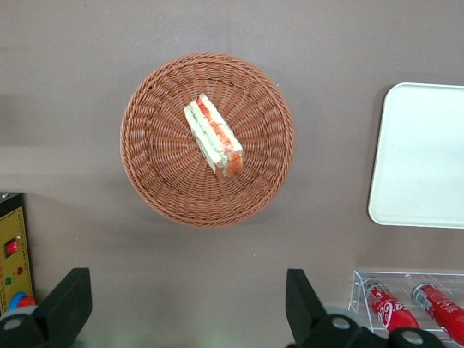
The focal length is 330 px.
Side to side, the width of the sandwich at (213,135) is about 56 mm.
